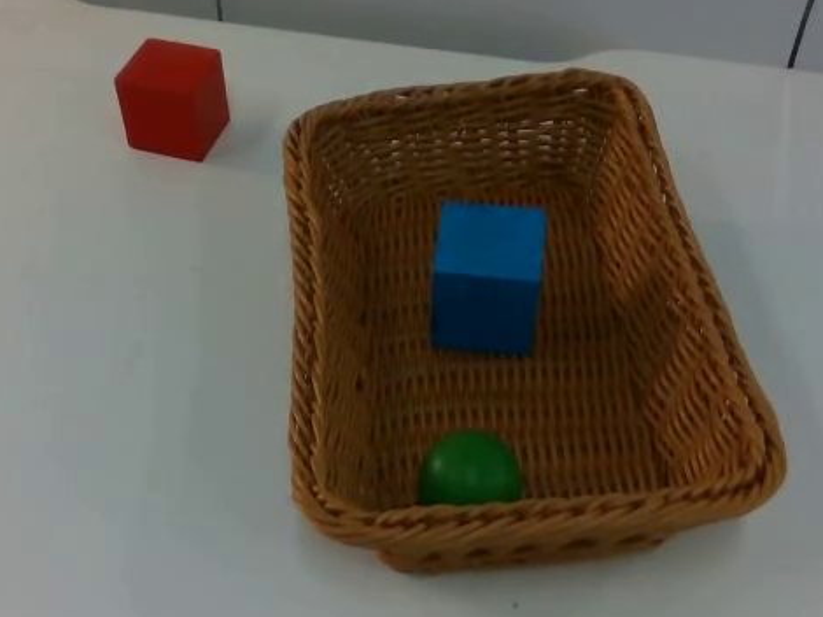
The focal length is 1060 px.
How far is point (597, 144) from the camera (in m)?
0.586
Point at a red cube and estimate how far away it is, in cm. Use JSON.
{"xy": [172, 97], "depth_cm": 61.8}
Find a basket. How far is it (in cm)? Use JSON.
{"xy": [640, 423], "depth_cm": 49.6}
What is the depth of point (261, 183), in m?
0.635
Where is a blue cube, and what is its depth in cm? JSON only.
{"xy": [491, 246], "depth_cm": 49.6}
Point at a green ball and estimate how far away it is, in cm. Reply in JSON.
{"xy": [471, 467], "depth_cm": 43.5}
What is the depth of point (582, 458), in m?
0.485
